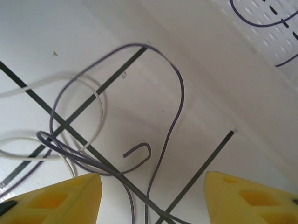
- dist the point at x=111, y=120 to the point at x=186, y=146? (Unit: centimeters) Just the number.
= 6.2
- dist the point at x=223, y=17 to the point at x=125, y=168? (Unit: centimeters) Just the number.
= 14.8
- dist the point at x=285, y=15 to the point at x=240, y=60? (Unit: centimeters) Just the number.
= 6.6
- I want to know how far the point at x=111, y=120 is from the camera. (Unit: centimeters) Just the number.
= 13.7
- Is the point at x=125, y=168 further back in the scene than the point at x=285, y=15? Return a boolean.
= False
